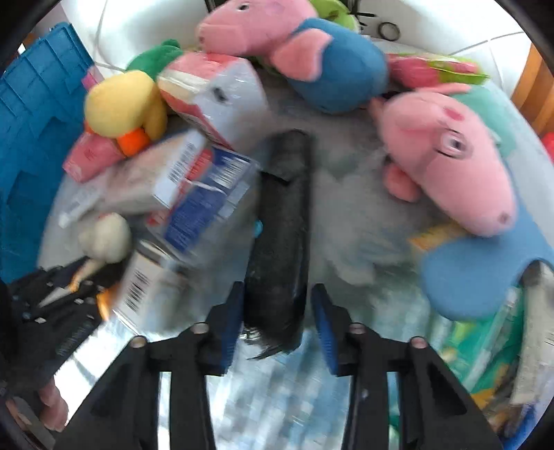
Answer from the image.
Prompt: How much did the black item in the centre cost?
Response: I can't tell what it cost from a photo.

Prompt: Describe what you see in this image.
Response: A close-up view shows black gripper fingers near a long black object on a grey surface, with colourful plush toys, small boxes and shiny packages around it.

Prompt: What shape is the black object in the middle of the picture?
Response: Long and narrow, roughly cylindrical

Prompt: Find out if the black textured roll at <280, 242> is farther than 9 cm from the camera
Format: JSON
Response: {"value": true}

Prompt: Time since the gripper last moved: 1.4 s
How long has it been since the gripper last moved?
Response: It has been 1.4 s since the gripper last moved.

